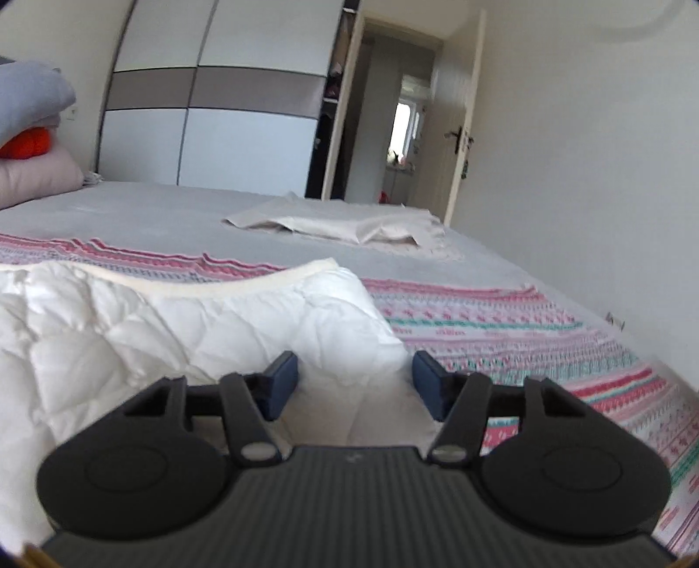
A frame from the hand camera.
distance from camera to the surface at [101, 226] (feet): 1.7
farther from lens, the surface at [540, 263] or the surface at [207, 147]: surface at [207, 147]
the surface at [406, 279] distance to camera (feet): 1.8
